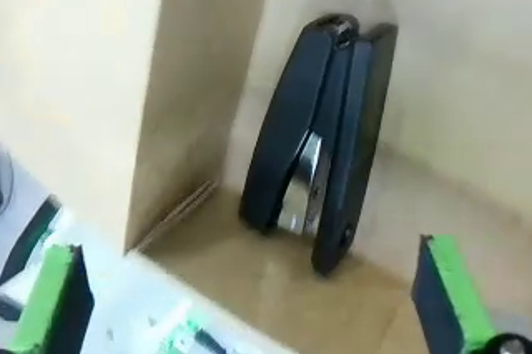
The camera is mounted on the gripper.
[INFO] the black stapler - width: 5cm
